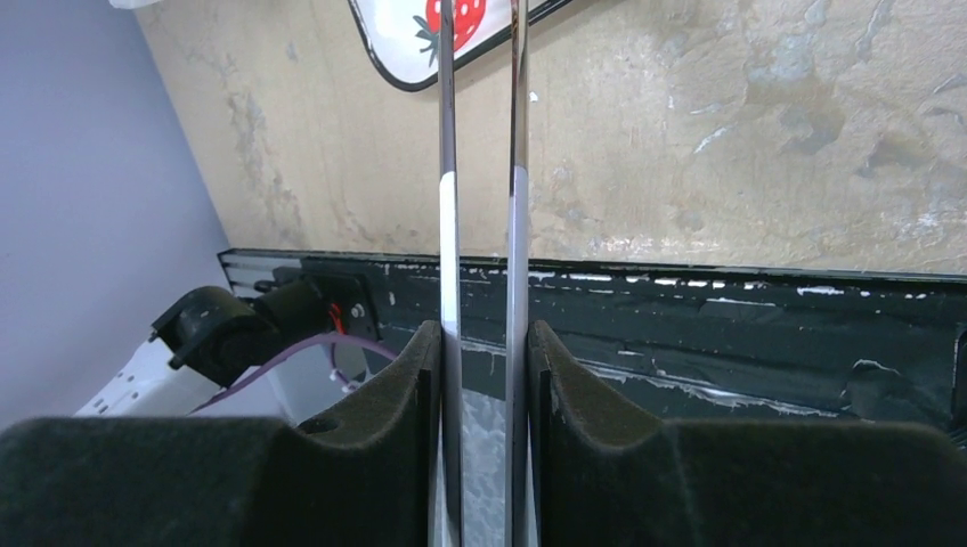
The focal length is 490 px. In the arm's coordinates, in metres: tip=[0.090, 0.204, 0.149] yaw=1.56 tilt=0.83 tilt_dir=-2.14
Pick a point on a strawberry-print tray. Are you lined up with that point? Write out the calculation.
Strawberry-print tray: pixel (397, 34)
Where the gripper would land if lowered vertically: (686, 212)
Offset right in the picture ≈ -0.198 m
Offset up in the picture ≈ 0.075 m
Picture right, in the arm's axes = (cos(yaw), sin(yaw)) = (cos(1.56), sin(1.56)) = (0.011, 1.000)
Picture up, in the arm's axes = (-sin(yaw), cos(yaw)) = (-1.000, 0.011)
Move = offset right * picture right + offset up * picture up = -0.198 * (0.011, 1.000) + 0.075 * (-1.000, 0.011) = (-0.077, -0.197) m
Goal = tip + move = (0.090, 0.204) + (-0.077, -0.197) = (0.013, 0.007) m
Distance to move = sqrt((-0.077)^2 + (-0.197)^2) = 0.212 m
Lined up (within 0.02 m)? 0.212 >= 0.02, so no
